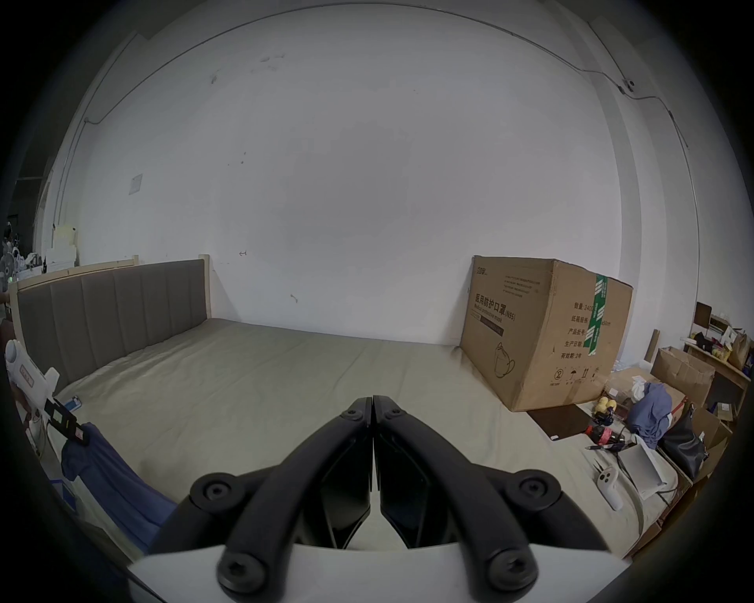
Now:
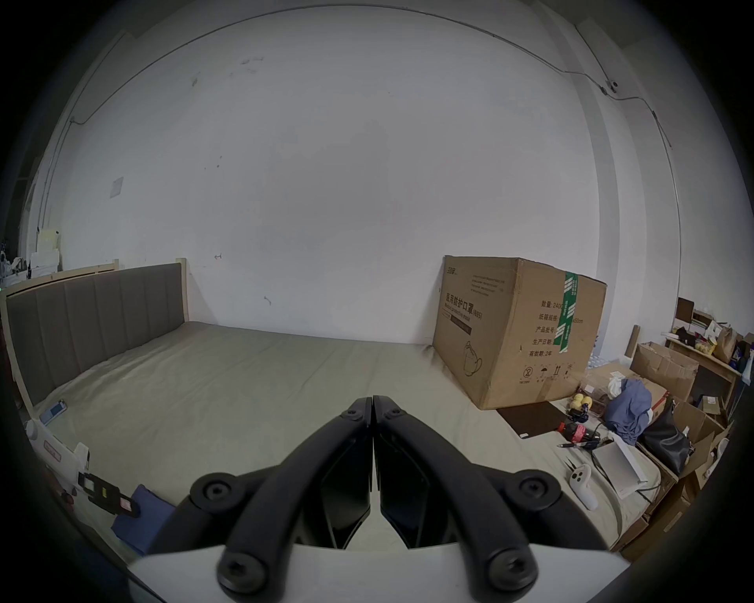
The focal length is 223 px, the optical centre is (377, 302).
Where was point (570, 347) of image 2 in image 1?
[598, 349]
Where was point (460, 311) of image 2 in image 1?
[491, 312]
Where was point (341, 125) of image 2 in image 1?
[368, 122]
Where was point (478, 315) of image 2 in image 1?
[510, 316]
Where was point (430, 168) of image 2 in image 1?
[459, 167]
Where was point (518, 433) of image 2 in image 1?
[549, 436]
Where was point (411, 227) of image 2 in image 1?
[441, 227]
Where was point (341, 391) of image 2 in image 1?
[373, 391]
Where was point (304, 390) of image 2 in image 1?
[336, 390]
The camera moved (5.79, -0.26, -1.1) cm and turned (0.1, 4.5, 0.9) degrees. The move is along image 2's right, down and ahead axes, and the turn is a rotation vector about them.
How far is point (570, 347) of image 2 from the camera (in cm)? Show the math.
In image 1: (598, 349)
Lens distortion: too large to triangulate
Depth by eye ≈ 61.2 cm
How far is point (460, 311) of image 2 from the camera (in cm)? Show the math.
In image 1: (491, 312)
Lens distortion: too large to triangulate
Depth by eye ≈ 91.4 cm
